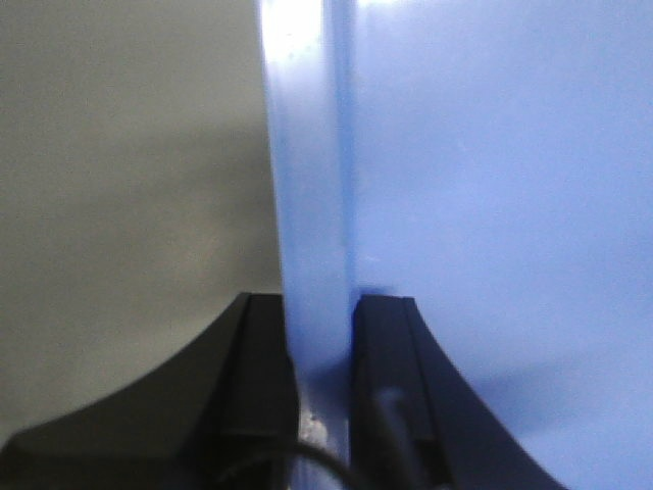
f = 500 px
Quick one: depth of point [501, 397]? Tell me briefly.
=> The camera is separated from point [501, 397] by 0.146 metres.
how far away is point [591, 386] from the camera in this shot
Tell me briefly.
=> From where the picture was taken, point [591, 386] is about 0.145 metres away.
Tell which is farther away: point [224, 450] or point [476, 316]. Tell me briefly.
=> Comparing how far point [224, 450] and point [476, 316] are from the camera, the farther is point [476, 316].
Work out how far point [476, 316] is from point [224, 450]. Tell me briefly.
=> The direct distance between point [476, 316] and point [224, 450] works out to 0.086 metres.
the depth at point [441, 134]? Tell me briefly.
=> The range from the camera to point [441, 134] is 0.123 metres.
What's the length of the vector from point [591, 386] to point [564, 300]? Tell me briefly.
=> As the crow flies, point [591, 386] to point [564, 300] is 0.029 metres.
